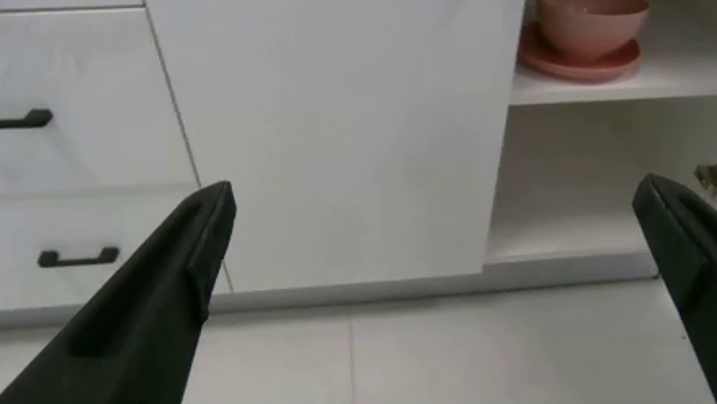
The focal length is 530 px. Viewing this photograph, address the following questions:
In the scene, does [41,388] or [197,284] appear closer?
[41,388]

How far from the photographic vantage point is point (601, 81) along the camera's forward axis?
68.1 cm

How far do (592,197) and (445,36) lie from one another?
19.47 inches

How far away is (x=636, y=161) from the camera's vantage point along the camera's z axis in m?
0.97

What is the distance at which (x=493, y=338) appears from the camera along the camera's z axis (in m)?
0.85

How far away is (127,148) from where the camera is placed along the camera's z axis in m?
0.66

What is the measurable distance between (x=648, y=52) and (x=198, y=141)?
2.043 feet

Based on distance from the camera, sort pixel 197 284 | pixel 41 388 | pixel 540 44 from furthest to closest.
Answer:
pixel 540 44
pixel 197 284
pixel 41 388

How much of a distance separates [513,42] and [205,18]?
33.2cm

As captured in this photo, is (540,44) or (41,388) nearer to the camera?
(41,388)

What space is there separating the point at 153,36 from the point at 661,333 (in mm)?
853

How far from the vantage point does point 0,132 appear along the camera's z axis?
649 mm

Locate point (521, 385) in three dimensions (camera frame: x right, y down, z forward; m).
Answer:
(0.251, 0.283, 0.786)

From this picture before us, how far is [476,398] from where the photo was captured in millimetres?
776

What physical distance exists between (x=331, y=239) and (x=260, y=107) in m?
0.21

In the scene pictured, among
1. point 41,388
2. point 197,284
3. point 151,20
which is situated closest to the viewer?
point 41,388

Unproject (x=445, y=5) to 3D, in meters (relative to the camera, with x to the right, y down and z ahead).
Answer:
(0.091, -0.203, 0.557)

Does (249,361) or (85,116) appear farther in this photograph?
(249,361)

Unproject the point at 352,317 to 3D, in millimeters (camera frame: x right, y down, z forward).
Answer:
(-7, 196, 892)

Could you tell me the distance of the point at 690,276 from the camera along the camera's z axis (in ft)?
0.33

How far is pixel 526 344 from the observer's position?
2.738ft

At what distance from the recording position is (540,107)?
1086mm

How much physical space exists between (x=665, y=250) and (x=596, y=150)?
97.1cm
